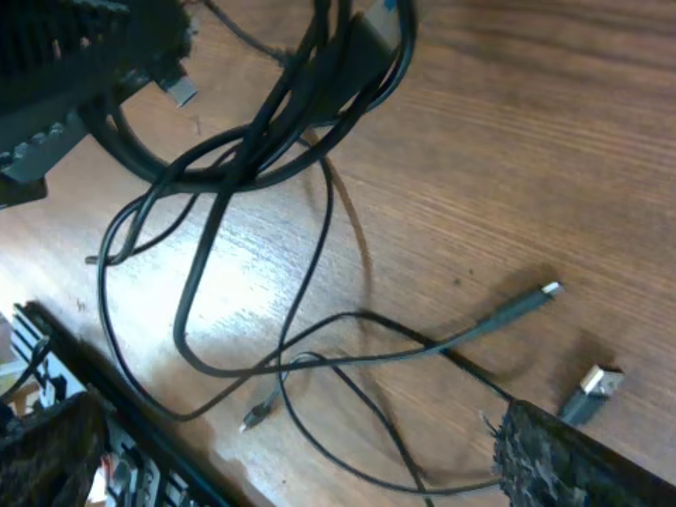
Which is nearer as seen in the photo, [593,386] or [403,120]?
[593,386]

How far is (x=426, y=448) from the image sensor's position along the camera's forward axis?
0.816 feet

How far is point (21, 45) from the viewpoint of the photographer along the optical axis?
0.128 meters

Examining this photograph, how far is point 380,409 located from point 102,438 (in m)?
0.191

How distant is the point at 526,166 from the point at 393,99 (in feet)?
0.248

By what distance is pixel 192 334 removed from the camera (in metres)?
0.350

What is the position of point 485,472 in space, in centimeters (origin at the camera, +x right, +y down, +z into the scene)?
(7.3, 10.9, 23.2)

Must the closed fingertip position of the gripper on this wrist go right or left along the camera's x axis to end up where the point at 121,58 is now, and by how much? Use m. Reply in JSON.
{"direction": "left", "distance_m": 0.061}

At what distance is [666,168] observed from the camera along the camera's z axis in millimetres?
182

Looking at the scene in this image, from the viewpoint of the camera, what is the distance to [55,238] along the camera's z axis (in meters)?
0.463

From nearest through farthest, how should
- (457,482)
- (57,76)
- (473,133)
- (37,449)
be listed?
(37,449), (57,76), (473,133), (457,482)

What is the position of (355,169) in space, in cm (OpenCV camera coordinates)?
(0.9, -4.7, 25.6)

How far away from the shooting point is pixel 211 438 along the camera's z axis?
348 millimetres

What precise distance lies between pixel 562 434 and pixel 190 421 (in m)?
0.340

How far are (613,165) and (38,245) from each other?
0.539m

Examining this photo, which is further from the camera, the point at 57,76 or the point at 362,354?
the point at 362,354

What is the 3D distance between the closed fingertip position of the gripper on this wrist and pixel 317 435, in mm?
211

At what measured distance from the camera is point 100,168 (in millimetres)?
402

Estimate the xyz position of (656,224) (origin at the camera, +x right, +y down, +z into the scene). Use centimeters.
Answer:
(12.3, -1.1, 18.5)

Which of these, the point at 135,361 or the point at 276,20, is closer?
the point at 276,20

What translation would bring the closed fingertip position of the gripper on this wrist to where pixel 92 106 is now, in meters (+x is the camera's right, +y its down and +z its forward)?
(-0.074, -0.083, 0.049)

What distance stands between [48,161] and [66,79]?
3.8 centimetres

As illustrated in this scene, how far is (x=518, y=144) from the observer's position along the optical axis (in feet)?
0.688

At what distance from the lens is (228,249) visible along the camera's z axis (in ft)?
1.043

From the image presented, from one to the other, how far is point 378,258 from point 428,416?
0.288 ft

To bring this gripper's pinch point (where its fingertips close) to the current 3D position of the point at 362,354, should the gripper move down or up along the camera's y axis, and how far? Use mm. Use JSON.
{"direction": "down", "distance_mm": 23}

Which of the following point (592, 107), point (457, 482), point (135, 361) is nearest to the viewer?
point (592, 107)
